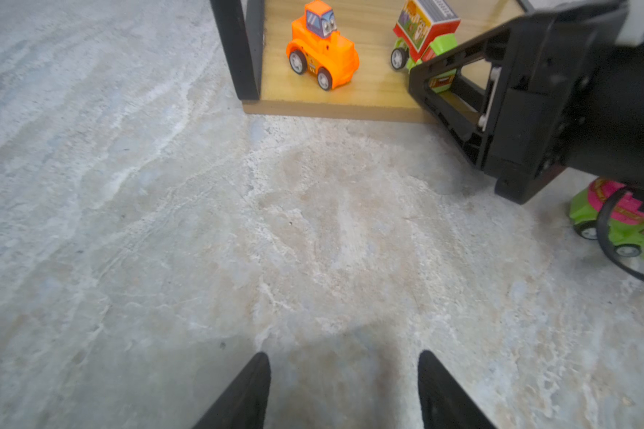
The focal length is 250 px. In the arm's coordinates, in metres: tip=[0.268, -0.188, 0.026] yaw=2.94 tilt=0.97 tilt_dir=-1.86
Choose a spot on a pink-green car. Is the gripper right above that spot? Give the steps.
Pink-green car: at (624, 223)
Where the gripper would land: (337, 365)
Gap right in the image: about 0.160 m
Gap up in the image: about 0.065 m
Image right, in the arm's axes = (cos(yaw), sin(yaw)) = (cos(2.94), sin(2.94)) = (-0.980, 0.200)
Image up, in the arm's axes = (-sin(yaw), cos(yaw)) = (-0.200, -0.980)
Move = gap right * image right + gap up * image up = 0.160 * (-0.980, 0.200) + 0.065 * (-0.200, -0.980) = (-0.170, -0.032) m
Goal = tip + move = (0.268, -0.188) + (-0.170, -0.032) = (0.098, -0.220) m
Distance to move = sqrt((-0.170)^2 + (-0.032)^2) = 0.173 m
Lined up (within 0.02 m)? 0.173 >= 0.02, so no
